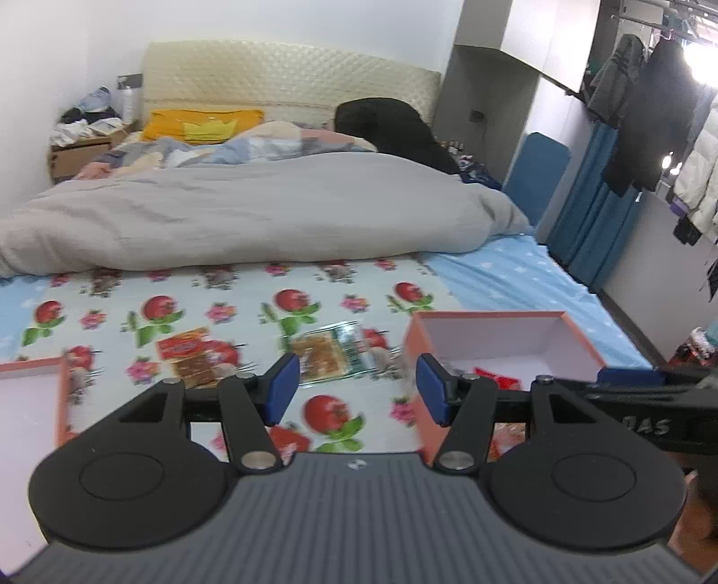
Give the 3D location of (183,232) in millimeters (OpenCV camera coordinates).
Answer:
(-360, -102, 620)

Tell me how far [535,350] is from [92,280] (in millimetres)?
948

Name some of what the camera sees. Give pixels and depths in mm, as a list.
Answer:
- green-edged packet (328, 355): 544 mm
- red-labelled packet (193, 355): 478 mm
- fruit-print sheet (234, 310): 581 mm

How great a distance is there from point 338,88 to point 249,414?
2.051m

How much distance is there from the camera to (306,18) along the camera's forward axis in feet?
4.894

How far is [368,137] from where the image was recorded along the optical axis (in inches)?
49.60

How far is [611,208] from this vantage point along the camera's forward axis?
1.865m

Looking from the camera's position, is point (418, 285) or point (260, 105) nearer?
point (418, 285)

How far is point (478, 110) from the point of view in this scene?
2041 mm

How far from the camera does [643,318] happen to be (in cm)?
175.9

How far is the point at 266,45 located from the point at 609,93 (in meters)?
1.834

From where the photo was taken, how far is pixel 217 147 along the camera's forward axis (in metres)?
1.183

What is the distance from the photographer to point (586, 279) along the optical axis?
2144 millimetres

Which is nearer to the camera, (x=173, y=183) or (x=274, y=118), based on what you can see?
(x=173, y=183)

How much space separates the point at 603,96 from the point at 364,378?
168.3cm

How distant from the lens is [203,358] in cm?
47.9

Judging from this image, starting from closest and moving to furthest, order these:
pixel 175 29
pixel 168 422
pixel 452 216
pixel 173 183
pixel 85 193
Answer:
pixel 168 422 → pixel 85 193 → pixel 173 183 → pixel 452 216 → pixel 175 29

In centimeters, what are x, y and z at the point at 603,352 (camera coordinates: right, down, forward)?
(62.2, 18.1, 67.2)
